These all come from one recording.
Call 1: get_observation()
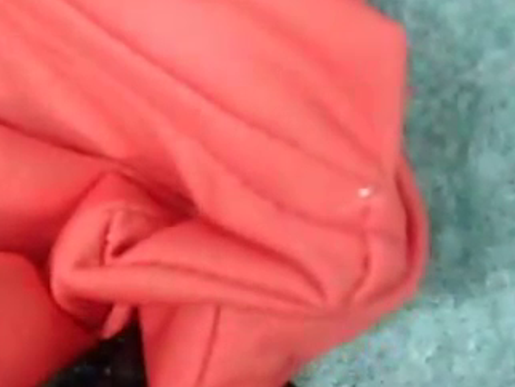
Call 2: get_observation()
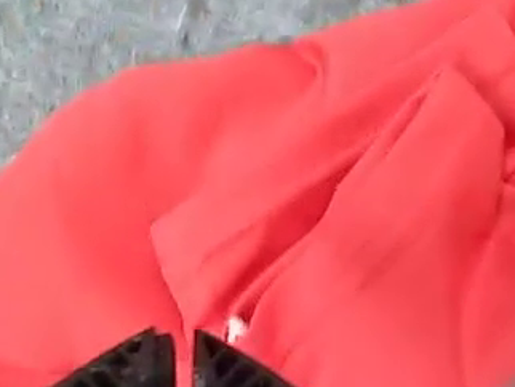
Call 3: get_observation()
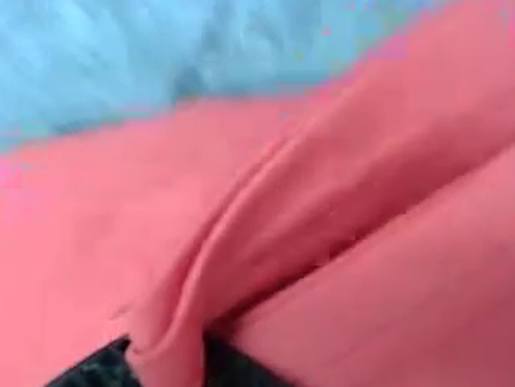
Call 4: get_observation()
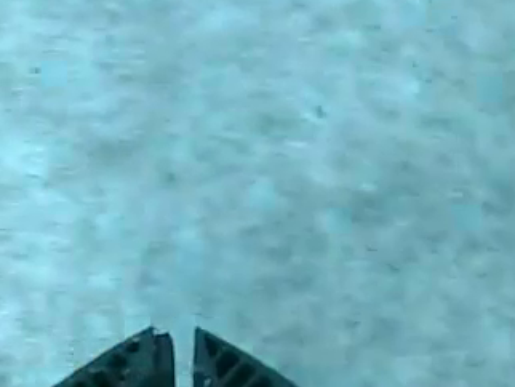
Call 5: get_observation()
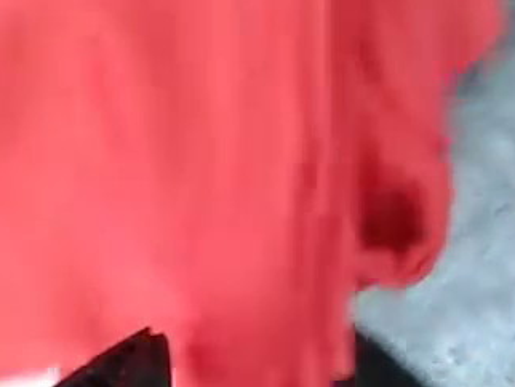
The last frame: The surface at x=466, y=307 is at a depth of 13.7 centimetres.
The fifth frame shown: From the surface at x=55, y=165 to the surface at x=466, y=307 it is 7.9 centimetres.
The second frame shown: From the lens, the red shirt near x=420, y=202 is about 20.2 centimetres away.
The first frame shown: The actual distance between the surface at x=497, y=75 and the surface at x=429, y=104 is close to 1.0 centimetres.
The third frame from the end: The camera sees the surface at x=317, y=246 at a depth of 14.1 centimetres.
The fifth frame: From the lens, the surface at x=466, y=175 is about 12.5 centimetres away.
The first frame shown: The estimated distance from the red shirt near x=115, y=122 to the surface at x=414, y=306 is 5.5 centimetres.
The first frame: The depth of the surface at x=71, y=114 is 9.5 centimetres.
